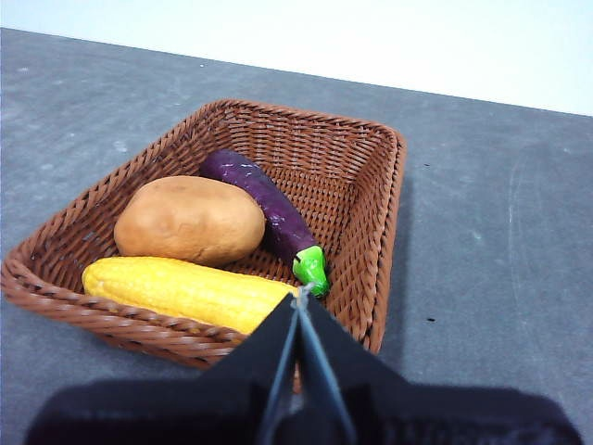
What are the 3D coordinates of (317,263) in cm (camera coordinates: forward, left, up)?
(27.5, -0.9, -2.8)

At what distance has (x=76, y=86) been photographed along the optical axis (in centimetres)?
56.7

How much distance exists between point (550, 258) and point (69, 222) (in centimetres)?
36.4

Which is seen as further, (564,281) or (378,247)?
(564,281)

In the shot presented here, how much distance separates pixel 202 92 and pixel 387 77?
306 millimetres

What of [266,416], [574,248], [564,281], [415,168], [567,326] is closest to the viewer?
[266,416]

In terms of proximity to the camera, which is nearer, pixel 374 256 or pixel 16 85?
pixel 374 256

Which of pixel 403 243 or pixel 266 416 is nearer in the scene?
pixel 266 416

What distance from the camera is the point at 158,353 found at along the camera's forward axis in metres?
0.215

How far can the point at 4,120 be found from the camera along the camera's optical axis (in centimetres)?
46.5

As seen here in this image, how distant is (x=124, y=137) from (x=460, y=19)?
1.668 feet

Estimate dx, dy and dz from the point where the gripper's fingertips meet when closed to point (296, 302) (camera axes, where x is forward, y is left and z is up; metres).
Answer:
(-0.017, 0.002, 0.003)

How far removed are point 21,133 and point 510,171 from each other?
0.540 m

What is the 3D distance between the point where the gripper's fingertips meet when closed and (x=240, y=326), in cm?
8.7

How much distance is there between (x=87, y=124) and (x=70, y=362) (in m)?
0.327

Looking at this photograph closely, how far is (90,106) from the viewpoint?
51.9 cm

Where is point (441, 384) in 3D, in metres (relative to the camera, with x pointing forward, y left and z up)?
(0.249, -0.082, -0.097)

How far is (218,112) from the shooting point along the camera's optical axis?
398 millimetres

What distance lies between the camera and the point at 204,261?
10.22 inches

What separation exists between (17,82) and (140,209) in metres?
0.462

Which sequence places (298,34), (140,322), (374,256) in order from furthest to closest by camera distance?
(298,34), (374,256), (140,322)

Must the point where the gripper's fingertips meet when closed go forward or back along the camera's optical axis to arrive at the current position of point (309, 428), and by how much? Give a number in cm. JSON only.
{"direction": "back", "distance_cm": 3.5}

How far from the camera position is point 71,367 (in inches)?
9.16

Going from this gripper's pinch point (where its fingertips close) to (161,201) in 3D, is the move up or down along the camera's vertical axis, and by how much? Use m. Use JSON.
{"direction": "up", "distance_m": 0.038}

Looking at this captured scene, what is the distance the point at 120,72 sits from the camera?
2.073ft

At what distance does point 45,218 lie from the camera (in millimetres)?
335

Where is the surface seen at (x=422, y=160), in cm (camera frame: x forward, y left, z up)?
(48.5, -13.8, 7.0)
